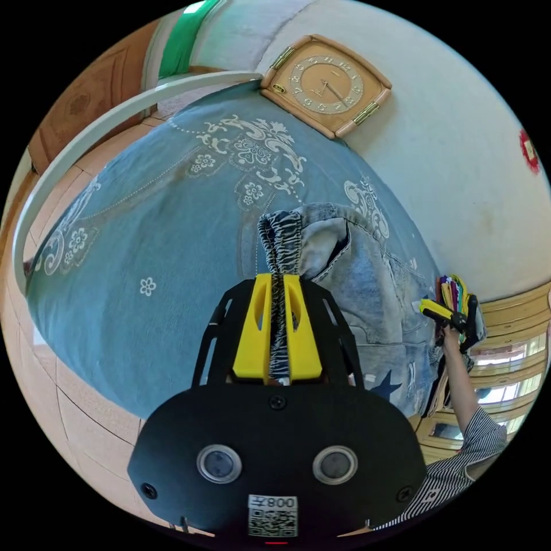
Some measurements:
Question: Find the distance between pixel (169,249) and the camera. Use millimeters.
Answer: roughly 223 millimeters

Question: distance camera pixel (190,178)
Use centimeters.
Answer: roughly 25 centimeters

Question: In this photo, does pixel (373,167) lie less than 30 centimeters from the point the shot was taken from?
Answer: no

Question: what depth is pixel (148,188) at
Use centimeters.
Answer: roughly 21 centimeters

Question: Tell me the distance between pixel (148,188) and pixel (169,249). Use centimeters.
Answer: roughly 14 centimeters

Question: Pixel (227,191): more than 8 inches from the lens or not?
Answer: yes

